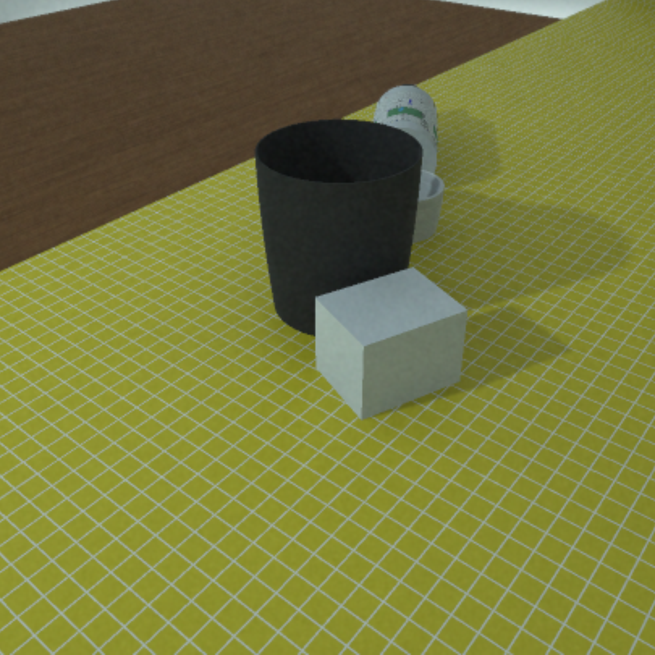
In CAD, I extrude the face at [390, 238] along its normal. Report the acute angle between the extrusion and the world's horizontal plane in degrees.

approx. 3°

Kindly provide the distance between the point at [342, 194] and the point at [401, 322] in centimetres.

approx. 7.1 cm

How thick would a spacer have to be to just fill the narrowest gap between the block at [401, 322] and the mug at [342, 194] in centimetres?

approx. 0.7 cm

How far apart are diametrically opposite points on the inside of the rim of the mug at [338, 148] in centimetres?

approx. 9.1 cm

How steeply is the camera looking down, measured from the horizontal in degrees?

approx. 36°

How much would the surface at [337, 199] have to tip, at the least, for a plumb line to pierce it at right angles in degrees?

approx. 89°

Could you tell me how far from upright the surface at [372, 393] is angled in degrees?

approx. 0°

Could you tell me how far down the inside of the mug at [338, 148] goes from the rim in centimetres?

approx. 9.5 cm

